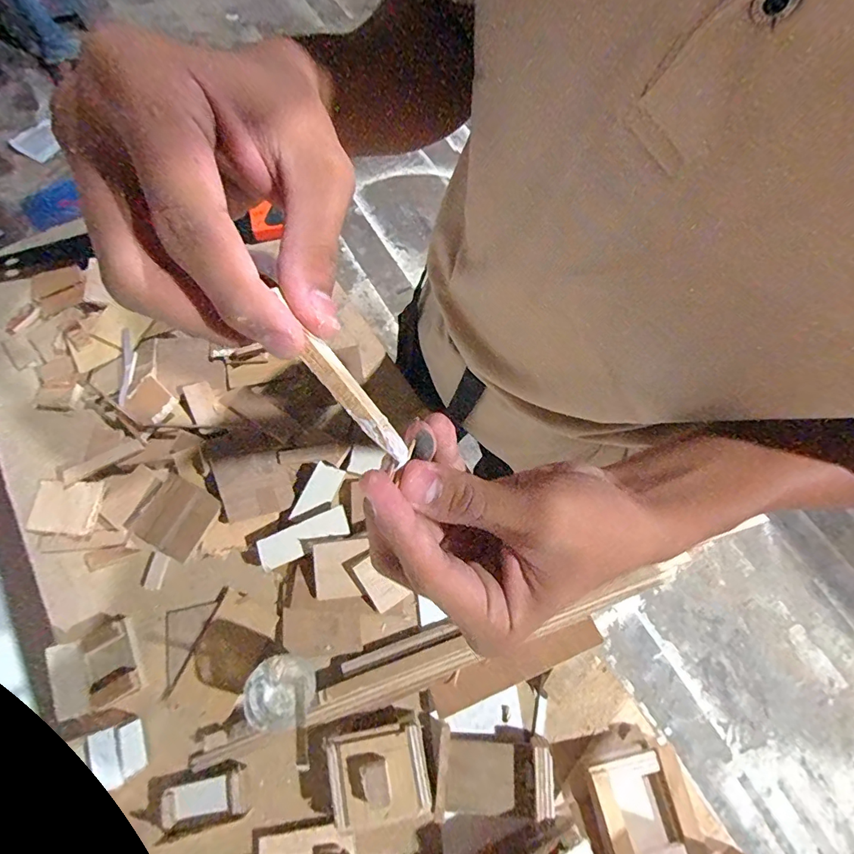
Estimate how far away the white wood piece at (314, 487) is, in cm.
58.6
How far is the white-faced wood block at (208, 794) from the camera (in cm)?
47.1
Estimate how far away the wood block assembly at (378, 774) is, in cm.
46.8
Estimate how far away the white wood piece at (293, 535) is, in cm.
55.9
